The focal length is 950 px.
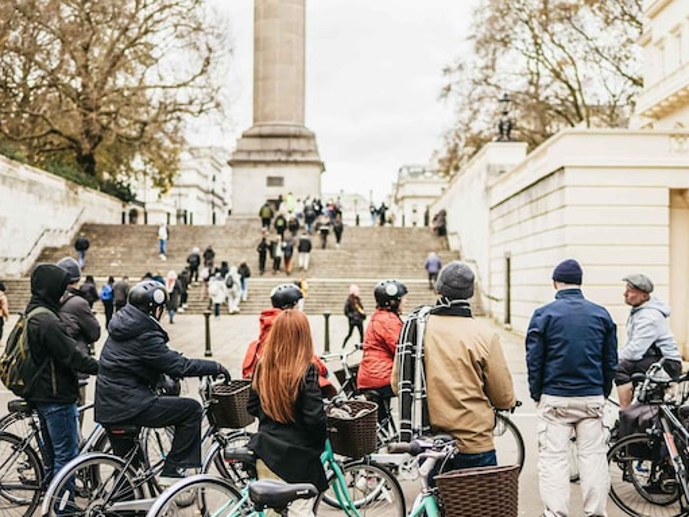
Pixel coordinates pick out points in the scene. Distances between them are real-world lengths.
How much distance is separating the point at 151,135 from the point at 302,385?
141ft

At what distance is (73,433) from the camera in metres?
6.82

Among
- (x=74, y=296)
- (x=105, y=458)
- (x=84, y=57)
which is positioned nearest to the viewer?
(x=105, y=458)

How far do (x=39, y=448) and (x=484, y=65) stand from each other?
43827mm

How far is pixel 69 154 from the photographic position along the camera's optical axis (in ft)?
168

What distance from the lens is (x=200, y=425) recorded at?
6.55 metres

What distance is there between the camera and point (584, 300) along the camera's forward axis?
23.1 ft

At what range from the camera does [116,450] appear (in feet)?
21.1

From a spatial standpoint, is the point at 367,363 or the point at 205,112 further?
the point at 205,112

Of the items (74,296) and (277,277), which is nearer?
(74,296)

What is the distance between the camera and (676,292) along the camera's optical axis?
22.1 m

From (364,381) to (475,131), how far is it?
1638 inches

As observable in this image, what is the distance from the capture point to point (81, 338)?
8.06 m

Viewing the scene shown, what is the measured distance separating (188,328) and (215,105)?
2341 cm

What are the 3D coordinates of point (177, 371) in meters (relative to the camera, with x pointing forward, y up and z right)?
(6.40, -0.76, -1.13)

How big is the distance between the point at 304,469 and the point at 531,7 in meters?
45.0

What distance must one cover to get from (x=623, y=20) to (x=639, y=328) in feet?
143

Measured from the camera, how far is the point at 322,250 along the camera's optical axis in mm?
38864

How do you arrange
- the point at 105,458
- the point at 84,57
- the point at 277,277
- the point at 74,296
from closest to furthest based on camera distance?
the point at 105,458 → the point at 74,296 → the point at 277,277 → the point at 84,57

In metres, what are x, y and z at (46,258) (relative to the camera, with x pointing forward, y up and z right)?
(38.66, 0.00, -12.15)

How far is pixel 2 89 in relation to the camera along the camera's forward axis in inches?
1733

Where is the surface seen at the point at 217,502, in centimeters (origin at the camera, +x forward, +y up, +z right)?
(552, -141, -73)

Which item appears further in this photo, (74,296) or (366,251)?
(366,251)
